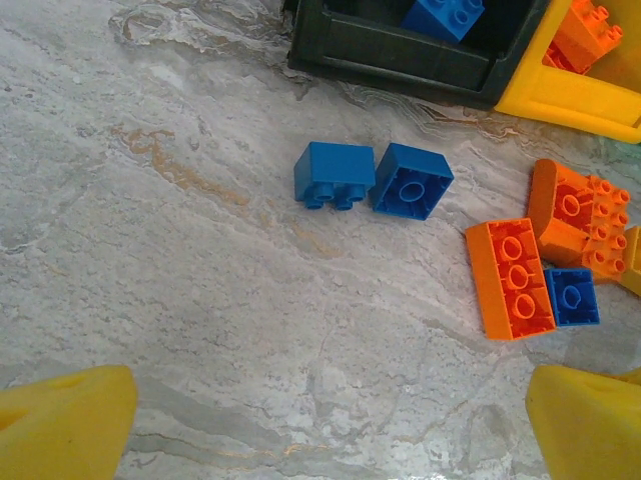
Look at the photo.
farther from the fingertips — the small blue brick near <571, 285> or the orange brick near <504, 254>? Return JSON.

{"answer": "small blue brick"}

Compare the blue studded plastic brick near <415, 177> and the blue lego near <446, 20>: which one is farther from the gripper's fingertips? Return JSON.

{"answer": "blue lego"}

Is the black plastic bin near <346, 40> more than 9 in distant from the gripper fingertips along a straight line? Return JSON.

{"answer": false}

